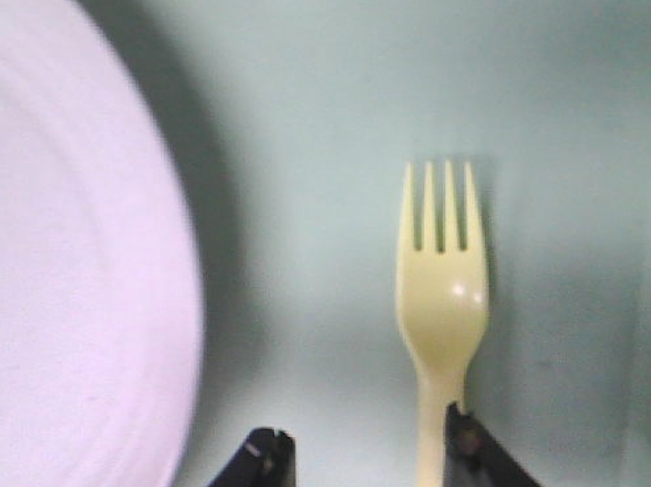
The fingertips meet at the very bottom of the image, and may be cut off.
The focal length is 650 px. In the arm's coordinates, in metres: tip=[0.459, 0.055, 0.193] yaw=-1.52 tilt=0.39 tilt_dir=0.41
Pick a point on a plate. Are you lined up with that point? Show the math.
Plate: pixel (69, 323)
Spot straight below the gripper: (405, 403)
Error right in the picture ≈ -0.104 m
Error up in the picture ≈ 0.026 m
Picture right, in the arm's axes = (cos(yaw), sin(yaw)) = (cos(-1.52), sin(-1.52)) = (0.051, -0.999)
Picture up, in the arm's axes = (-sin(yaw), cos(yaw)) = (0.999, 0.051)
Move = error right × picture right + error up × picture up = -0.104 × (0.051, -0.999) + 0.026 × (0.999, 0.051) = (0.021, 0.105) m
New position = tip + move = (0.459, 0.055) + (0.021, 0.105) = (0.480, 0.160) m
Length of the move = √(0.021² + 0.105²) = 0.107 m
Lined up (within 0.02 m)? 0.107 ≥ 0.02, so no
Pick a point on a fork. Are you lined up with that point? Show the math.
Fork: pixel (440, 278)
Spot straight below the gripper: (405, 403)
Error right in the picture ≈ 0.012 m
Error up in the picture ≈ 0.036 m
Picture right, in the arm's axes = (cos(yaw), sin(yaw)) = (cos(-1.52), sin(-1.52)) = (0.051, -0.999)
Picture up, in the arm's axes = (-sin(yaw), cos(yaw)) = (0.999, 0.051)
Move = error right × picture right + error up × picture up = 0.012 × (0.051, -0.999) + 0.036 × (0.999, 0.051) = (0.037, -0.010) m
New position = tip + move = (0.459, 0.055) + (0.037, -0.010) = (0.496, 0.045) m
Length of the move = √(0.037² + (-0.010)²) = 0.038 m
Lined up (within 0.02 m)? 0.038 ≥ 0.02, so no
